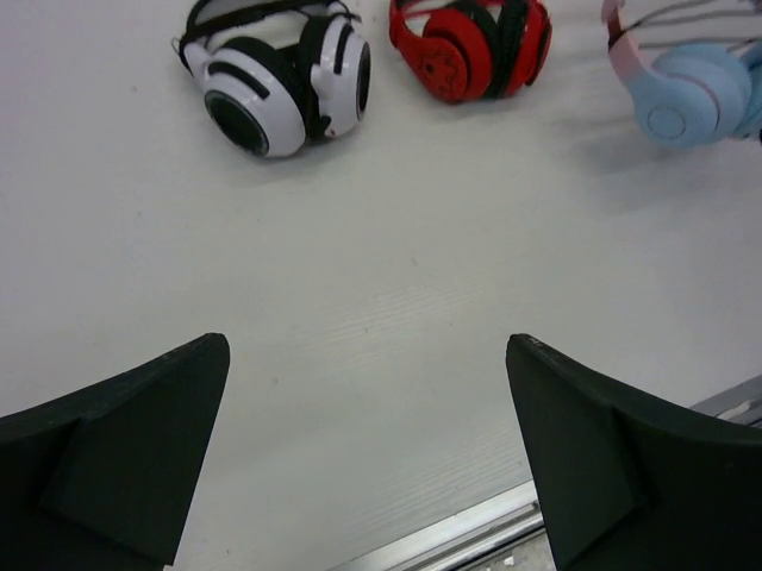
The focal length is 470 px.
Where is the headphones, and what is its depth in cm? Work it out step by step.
Location: (467, 58)
Opposite edges: (399, 51), (547, 51)
Size in pixels = 547 - 399 = 148 px
Real size ~ 14.0 cm
Distance = focal length * real size / size in pixels = 470 * 14.0 / 148 = 44.5 cm
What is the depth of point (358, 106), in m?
0.401
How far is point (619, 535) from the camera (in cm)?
8.1
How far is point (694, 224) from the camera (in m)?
0.480
